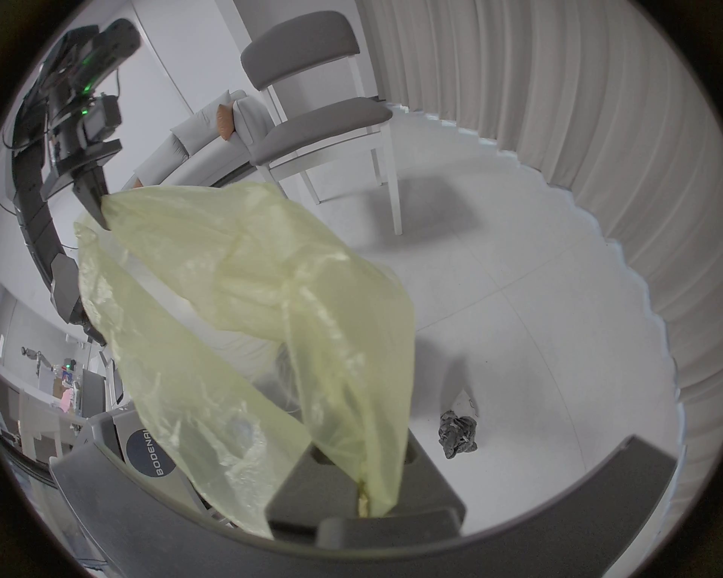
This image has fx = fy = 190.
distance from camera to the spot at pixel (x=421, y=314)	22.7in
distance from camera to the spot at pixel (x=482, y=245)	24.9in
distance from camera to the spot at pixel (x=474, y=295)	22.1in
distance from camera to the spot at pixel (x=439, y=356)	20.0in
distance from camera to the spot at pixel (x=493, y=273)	22.7in
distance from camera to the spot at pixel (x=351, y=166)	43.1in
